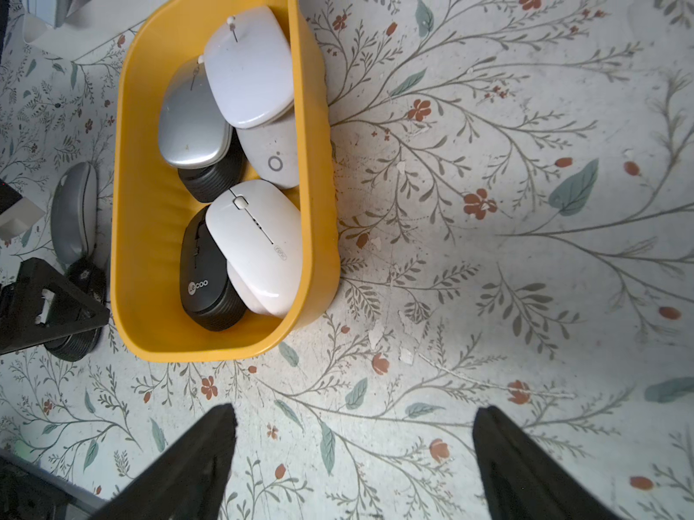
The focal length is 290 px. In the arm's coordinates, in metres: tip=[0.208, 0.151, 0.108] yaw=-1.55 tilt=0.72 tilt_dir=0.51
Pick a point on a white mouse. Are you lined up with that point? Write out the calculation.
White mouse: at (253, 219)
Going straight down, the gripper lands at: (419, 364)
Gap right in the image ~ -0.097 m
Gap up in the image ~ 0.085 m
Image right, in the arm's axes = (cos(yaw), sin(yaw)) = (cos(-1.55), sin(-1.55)) = (0.021, -1.000)
Image up, in the arm's axes = (-sin(yaw), cos(yaw)) = (1.000, 0.021)
Move = gap right * image right + gap up * image up = -0.097 * (0.021, -1.000) + 0.085 * (1.000, 0.021) = (0.083, 0.099) m
Target = tip + move = (0.208, 0.151) + (0.083, 0.099) = (0.291, 0.250) m
Distance to move = sqrt(0.083**2 + 0.099**2) = 0.129 m
Lined up (within 0.02 m)? 0.129 >= 0.02, so no
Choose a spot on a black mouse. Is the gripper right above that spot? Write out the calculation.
Black mouse: at (212, 304)
Going straight down, the gripper lands at: (419, 364)
Gap right in the image ~ -0.142 m
Gap up in the image ~ 0.034 m
Image right, in the arm's axes = (cos(yaw), sin(yaw)) = (cos(-1.55), sin(-1.55)) = (0.021, -1.000)
Image up, in the arm's axes = (-sin(yaw), cos(yaw)) = (1.000, 0.021)
Move = gap right * image right + gap up * image up = -0.142 * (0.021, -1.000) + 0.034 * (1.000, 0.021) = (0.031, 0.143) m
Target = tip + move = (0.208, 0.151) + (0.031, 0.143) = (0.239, 0.294) m
Distance to move = sqrt(0.031**2 + 0.143**2) = 0.146 m
Lined up (within 0.02 m)? 0.146 >= 0.02, so no
